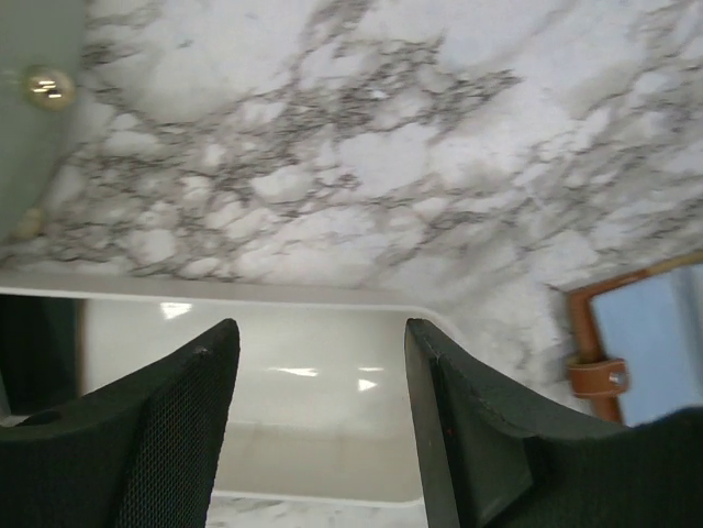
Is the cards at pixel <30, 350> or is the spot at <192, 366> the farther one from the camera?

cards at pixel <30, 350>

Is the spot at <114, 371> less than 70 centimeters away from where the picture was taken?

yes

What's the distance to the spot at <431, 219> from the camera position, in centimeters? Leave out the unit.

30.9

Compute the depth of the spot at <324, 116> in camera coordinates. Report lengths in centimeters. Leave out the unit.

30.5

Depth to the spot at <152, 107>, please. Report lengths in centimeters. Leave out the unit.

30.3

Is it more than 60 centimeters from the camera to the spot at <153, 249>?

no

